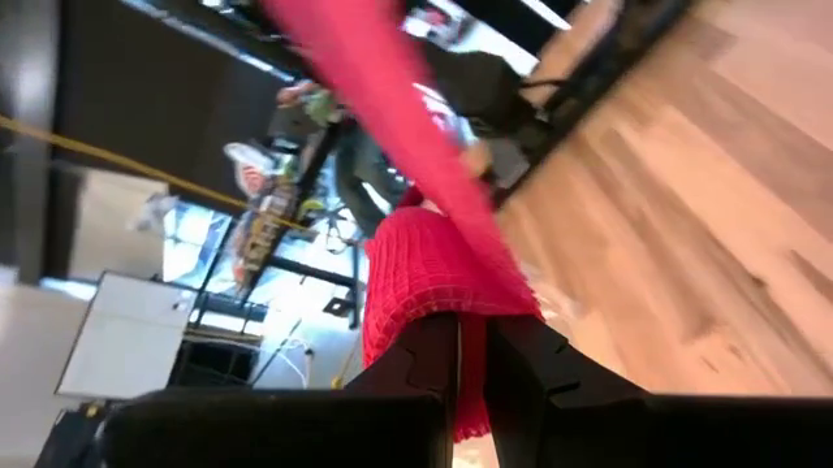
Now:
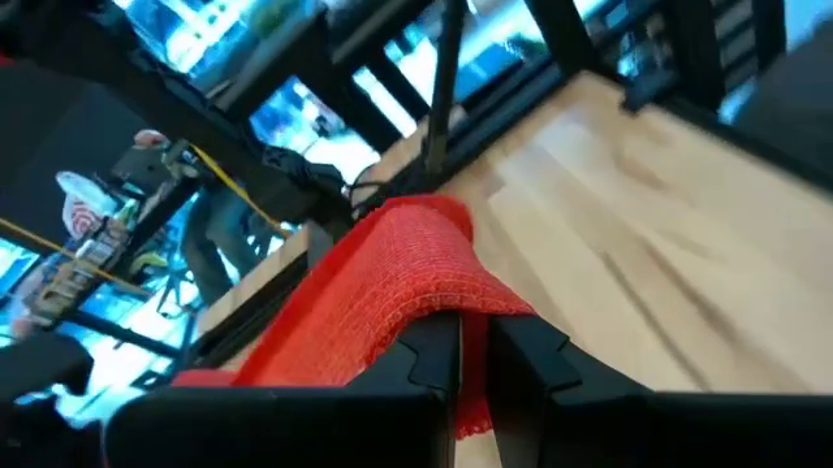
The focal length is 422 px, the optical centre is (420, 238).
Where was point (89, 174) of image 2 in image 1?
[248, 141]
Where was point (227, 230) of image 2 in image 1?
[371, 166]
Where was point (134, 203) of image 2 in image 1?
[292, 158]
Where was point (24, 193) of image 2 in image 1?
[208, 167]
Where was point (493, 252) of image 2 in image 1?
[734, 121]
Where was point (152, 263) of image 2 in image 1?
[313, 208]
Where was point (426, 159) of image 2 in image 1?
[618, 32]
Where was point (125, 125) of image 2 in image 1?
[263, 89]
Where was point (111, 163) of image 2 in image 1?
[266, 124]
